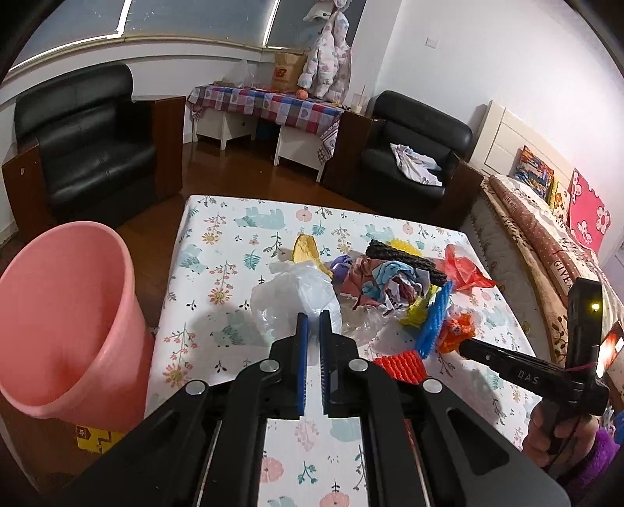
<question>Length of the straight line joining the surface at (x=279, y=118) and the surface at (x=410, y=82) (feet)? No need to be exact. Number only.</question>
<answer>4</answer>
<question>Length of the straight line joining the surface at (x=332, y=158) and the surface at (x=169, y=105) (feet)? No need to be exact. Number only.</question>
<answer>3</answer>
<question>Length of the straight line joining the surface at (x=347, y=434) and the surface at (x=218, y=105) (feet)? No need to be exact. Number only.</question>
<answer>7</answer>
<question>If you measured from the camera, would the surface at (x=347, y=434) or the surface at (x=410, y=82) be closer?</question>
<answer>surface at (x=347, y=434)</answer>
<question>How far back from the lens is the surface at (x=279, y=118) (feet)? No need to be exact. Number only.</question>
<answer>5</answer>
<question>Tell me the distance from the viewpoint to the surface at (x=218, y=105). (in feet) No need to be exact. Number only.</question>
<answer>5</answer>
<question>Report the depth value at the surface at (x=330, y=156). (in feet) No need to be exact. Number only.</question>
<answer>5</answer>
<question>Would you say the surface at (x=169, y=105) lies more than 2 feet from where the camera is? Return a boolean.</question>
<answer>True</answer>
